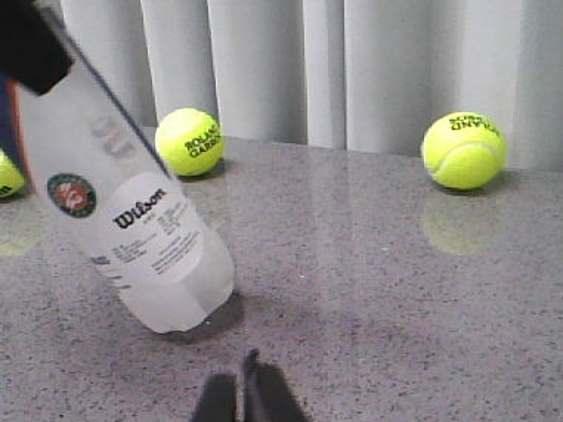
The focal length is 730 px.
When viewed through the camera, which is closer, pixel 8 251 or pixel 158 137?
pixel 8 251

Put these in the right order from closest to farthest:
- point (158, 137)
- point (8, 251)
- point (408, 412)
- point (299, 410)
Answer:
point (299, 410), point (408, 412), point (8, 251), point (158, 137)

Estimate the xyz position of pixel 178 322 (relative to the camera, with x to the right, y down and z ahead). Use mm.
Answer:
(-65, 70, 453)

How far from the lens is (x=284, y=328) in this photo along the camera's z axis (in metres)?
0.470

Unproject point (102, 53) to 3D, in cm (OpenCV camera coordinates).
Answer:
(-22.7, -20.0, 91.8)

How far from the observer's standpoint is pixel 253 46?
2.584 ft

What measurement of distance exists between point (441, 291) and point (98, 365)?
23.2 cm

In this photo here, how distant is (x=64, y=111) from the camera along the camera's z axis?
1.233ft

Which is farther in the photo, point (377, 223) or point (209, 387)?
point (377, 223)

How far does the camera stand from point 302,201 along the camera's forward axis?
2.176ft

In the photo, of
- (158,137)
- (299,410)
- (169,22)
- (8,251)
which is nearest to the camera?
(299,410)

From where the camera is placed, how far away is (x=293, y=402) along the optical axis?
98 mm

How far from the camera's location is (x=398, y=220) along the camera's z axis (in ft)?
1.999

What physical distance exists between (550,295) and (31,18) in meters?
0.359

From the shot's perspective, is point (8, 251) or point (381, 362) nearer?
point (381, 362)

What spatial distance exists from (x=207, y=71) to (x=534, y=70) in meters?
0.361

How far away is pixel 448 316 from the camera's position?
0.471 m

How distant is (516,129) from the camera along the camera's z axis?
681 mm

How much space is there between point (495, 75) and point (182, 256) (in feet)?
1.242

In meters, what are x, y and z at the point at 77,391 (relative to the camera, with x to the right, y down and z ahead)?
(-0.120, 0.107, 0.422)

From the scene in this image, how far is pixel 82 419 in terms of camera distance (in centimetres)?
39.7

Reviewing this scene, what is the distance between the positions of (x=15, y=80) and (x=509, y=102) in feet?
1.520

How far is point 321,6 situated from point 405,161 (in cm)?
17.3
